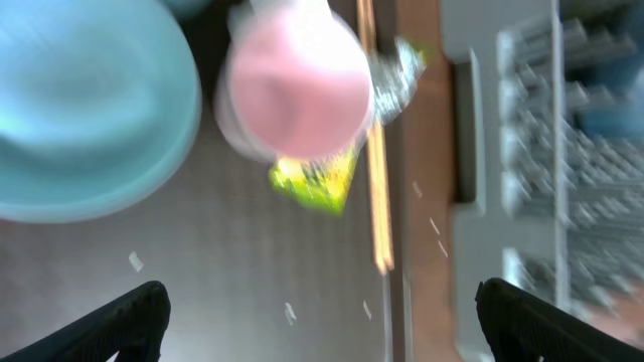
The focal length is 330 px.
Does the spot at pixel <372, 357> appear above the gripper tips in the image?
No.

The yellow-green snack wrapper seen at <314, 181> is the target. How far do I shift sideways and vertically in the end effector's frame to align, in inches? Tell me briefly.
It's 0.3 in to the left and 1.4 in down.

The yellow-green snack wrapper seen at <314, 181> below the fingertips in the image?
No.

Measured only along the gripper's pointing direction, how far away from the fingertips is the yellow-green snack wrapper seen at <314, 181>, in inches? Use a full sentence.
Measured along the approach axis, the fingertips are short of the yellow-green snack wrapper seen at <314, 181> by 5.9 in.

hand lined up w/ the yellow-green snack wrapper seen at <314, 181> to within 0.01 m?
no

